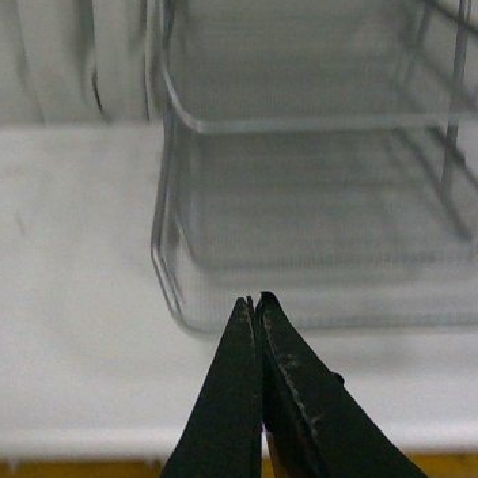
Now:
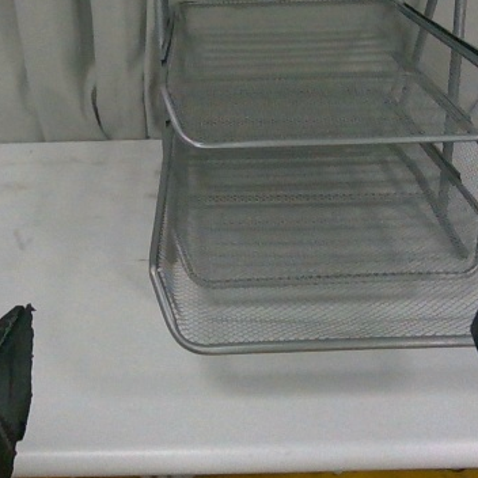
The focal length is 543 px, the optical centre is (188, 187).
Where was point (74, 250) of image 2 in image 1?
[75, 235]
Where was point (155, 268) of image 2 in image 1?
[157, 251]
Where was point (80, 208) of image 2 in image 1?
[81, 193]
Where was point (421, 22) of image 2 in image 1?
[426, 5]
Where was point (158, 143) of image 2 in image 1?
[159, 126]
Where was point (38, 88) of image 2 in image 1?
[38, 72]
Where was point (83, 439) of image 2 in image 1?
[85, 422]
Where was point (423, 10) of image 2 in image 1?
out of view
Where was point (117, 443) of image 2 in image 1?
[119, 426]
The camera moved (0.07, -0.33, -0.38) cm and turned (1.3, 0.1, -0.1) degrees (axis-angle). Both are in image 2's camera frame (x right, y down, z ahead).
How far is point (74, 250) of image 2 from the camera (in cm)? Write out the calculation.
Match in image 1: (75, 235)
Lens distortion: small
Without the rotation = (75, 235) rotated by (-1.3, -0.1, 0.1) degrees = (74, 247)
Disparity in y = 247 − 250 = -3 px, too small to triangulate
Estimated depth ≈ 55.1 cm
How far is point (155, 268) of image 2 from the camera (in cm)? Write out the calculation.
Match in image 1: (157, 251)
Lens distortion: small
Without the rotation = (157, 251) rotated by (-1.3, -0.1, 0.1) degrees = (156, 263)
Disparity in y = 263 − 268 = -5 px, too small to triangulate
Estimated depth ≈ 31.9 cm
